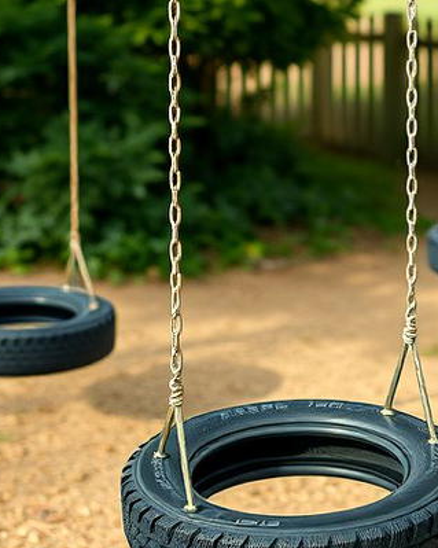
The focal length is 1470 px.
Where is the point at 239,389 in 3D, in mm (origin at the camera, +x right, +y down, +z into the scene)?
(100, 550, 7088)

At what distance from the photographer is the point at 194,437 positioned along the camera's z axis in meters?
3.47

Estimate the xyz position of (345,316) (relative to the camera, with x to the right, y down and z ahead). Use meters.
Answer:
(0.72, 0.24, 8.44)

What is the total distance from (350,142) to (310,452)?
427 inches

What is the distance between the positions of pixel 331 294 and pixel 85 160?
179 centimetres

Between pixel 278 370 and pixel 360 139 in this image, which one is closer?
pixel 278 370

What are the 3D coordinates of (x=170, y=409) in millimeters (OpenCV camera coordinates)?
(-104, 295, 3238)

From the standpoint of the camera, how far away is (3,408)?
6.84 meters

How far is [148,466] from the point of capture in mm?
3320

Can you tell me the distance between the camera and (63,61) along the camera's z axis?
9.73 metres

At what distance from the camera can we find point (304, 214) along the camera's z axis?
1070cm

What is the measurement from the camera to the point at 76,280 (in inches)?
347

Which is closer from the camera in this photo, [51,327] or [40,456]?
[51,327]

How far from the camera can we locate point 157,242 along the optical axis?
931 centimetres

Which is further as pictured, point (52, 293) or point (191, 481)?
point (52, 293)

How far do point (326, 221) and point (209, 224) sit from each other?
3.38 ft

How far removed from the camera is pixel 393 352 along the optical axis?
7.76 m

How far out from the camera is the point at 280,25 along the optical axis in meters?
9.86

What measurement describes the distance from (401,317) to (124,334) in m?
1.64

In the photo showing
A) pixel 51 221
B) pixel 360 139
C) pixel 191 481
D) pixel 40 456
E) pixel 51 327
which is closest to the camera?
pixel 191 481

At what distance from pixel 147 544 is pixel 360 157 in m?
11.3

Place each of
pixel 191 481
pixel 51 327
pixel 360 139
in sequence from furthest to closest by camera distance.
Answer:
pixel 360 139 → pixel 51 327 → pixel 191 481

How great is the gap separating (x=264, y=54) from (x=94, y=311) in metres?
5.13
